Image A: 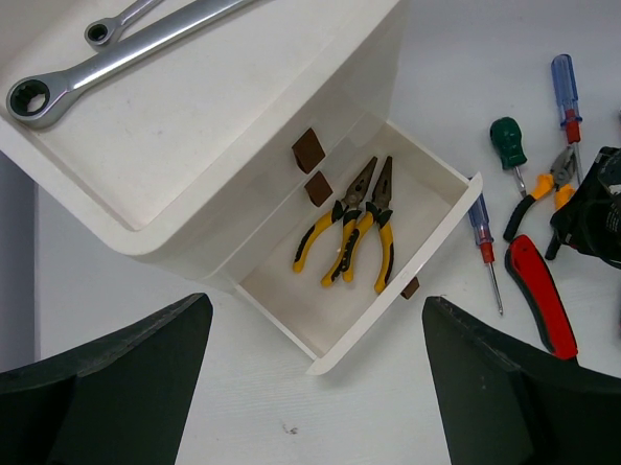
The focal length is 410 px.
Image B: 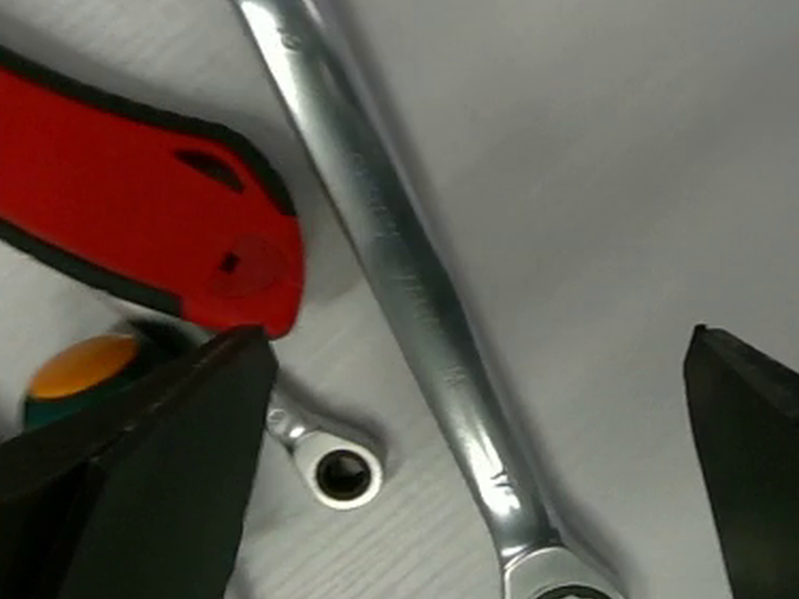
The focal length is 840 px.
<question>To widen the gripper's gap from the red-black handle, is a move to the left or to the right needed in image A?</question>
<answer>left</answer>
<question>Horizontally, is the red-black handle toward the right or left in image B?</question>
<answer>left</answer>
